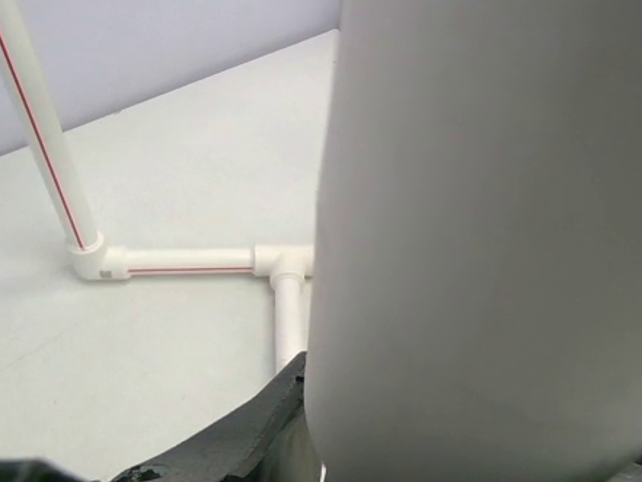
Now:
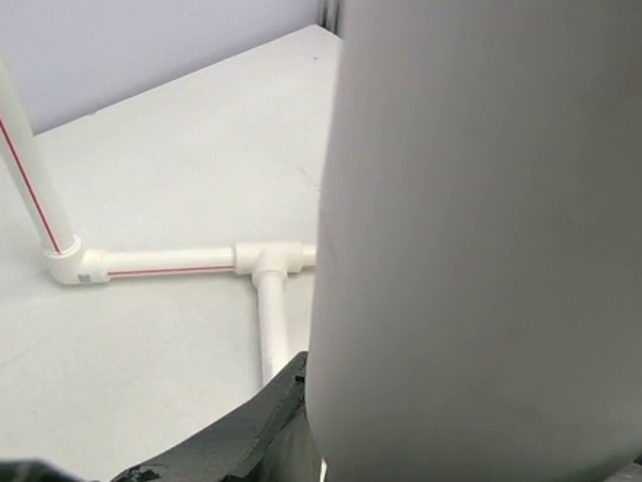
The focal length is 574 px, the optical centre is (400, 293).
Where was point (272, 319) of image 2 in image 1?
[289, 319]
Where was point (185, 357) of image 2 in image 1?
[202, 354]
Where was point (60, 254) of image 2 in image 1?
[83, 249]
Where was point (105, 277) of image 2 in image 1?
[126, 274]
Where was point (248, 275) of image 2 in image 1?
[266, 277]
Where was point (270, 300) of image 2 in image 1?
[286, 302]
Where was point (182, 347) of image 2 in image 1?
[200, 344]
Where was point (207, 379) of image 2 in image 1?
[223, 376]
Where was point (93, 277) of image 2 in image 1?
[115, 273]
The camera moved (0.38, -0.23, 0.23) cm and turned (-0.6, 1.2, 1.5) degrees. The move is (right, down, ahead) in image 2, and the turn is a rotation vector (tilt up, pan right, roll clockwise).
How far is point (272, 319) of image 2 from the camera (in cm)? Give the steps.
In image 1: (289, 319)
Lens distortion: small
Without the rotation = (289, 319) rotated by (0.6, -1.2, -1.5) degrees = (277, 316)
Disparity in x = 277 - 272 = 5 px, too small to triangulate
Depth by eye ≈ 53.2 cm
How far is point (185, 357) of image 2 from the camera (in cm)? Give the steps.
In image 1: (202, 354)
Lens distortion: small
Without the rotation = (202, 354) rotated by (0.6, -1.2, -1.5) degrees = (190, 354)
Disparity in x = 190 - 185 = 5 px, too small to triangulate
Depth by eye ≈ 49.8 cm
